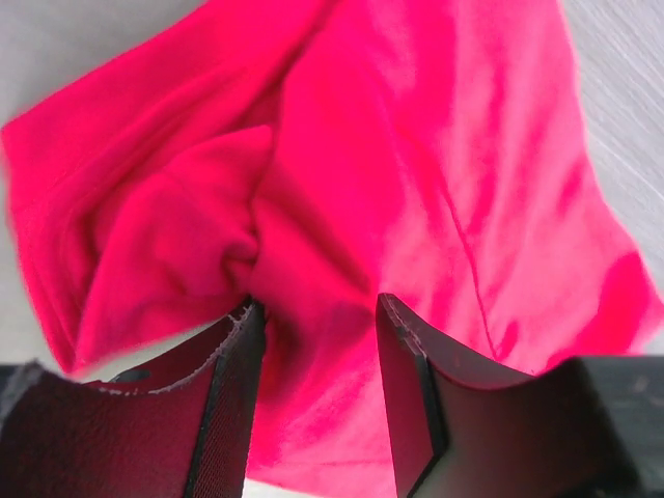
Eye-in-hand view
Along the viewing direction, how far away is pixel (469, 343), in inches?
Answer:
approx. 8 inches
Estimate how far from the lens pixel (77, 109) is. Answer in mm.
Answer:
approx. 112 millimeters
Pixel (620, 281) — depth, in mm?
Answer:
approx. 251 millimeters
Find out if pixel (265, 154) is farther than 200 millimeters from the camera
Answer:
nope
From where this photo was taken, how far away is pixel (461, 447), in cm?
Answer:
approx. 6 centimeters
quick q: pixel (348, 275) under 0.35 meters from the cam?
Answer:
yep
